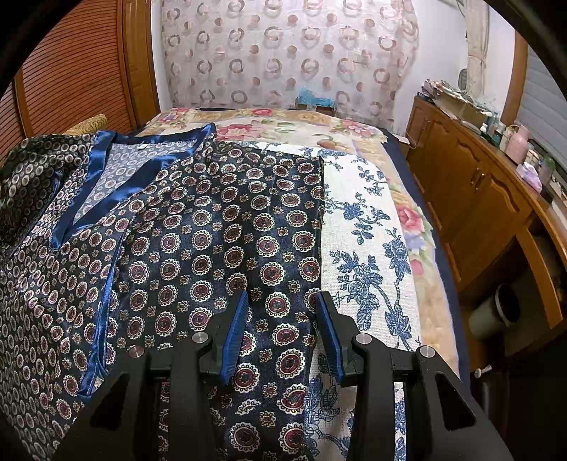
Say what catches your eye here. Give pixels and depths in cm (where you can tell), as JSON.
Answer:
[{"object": "blue-flowered bed cover", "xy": [361, 255], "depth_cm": 15.2}, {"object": "grey cylinder", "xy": [496, 312]}, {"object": "wooden cabinet", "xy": [478, 198]}]

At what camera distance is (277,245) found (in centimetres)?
14.3

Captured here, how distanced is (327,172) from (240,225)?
0.388 ft

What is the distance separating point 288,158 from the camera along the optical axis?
20.7 centimetres

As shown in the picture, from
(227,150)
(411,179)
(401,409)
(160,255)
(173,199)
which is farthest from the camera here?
(411,179)

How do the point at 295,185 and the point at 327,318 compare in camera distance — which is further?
the point at 295,185

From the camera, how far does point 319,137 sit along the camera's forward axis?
3.009ft

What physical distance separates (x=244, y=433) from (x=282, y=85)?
200.5 cm

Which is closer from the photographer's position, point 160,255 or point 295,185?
point 160,255

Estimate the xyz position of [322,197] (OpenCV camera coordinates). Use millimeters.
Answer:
(32, -38, 173)

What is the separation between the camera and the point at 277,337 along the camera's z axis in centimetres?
11.0

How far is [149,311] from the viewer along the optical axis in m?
0.114

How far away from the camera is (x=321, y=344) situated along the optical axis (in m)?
0.111

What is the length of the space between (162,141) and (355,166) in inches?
10.77

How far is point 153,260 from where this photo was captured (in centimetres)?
13.6

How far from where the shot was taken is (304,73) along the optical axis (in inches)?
54.99

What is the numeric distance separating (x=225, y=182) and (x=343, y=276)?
12.7 cm

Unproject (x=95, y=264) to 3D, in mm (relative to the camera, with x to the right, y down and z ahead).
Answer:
(-150, 16, 131)
